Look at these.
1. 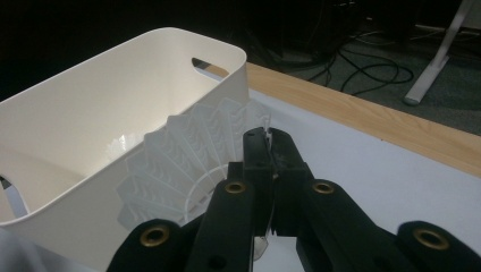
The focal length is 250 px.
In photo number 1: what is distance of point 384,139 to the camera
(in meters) ~0.368 m.
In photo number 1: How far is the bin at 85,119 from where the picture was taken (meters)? ~0.328 m.
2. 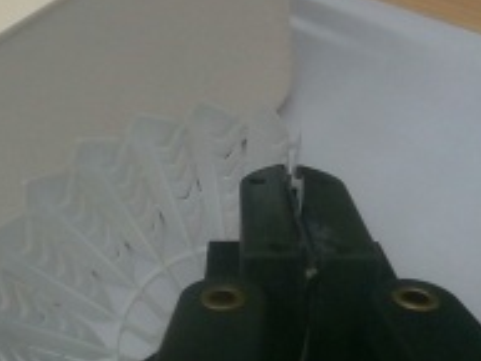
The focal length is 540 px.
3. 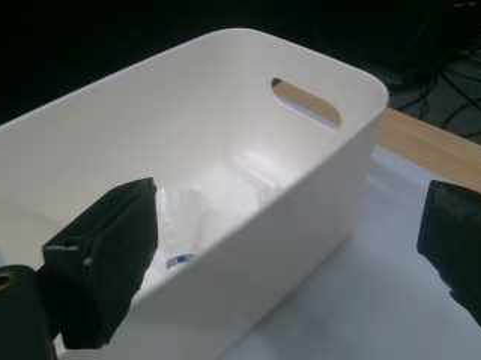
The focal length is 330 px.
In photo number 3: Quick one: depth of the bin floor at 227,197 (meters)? ~0.350 m.
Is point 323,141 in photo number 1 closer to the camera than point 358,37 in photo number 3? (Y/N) Y.
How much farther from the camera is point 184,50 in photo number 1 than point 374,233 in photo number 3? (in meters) 0.052 m.
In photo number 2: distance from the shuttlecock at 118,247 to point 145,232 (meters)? ~0.009 m.
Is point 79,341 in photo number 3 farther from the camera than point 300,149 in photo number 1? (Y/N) N.
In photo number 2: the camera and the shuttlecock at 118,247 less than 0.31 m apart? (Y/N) Y.
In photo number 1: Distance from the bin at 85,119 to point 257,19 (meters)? ~1.289 m.
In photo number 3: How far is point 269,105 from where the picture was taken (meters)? ~0.318 m.
